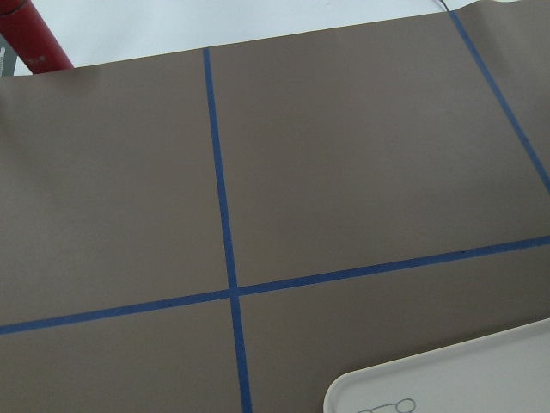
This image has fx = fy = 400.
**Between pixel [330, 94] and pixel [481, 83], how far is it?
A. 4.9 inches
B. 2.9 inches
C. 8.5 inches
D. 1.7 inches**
C.

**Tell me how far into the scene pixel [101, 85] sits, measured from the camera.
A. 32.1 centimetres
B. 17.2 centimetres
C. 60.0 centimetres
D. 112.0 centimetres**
C.

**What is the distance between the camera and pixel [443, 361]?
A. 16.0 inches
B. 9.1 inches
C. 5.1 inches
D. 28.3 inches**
A.

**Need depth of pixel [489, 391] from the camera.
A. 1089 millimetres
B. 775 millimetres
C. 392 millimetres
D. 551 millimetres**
C.

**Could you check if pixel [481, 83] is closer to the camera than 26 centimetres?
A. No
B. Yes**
A.

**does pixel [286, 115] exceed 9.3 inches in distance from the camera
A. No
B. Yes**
B.

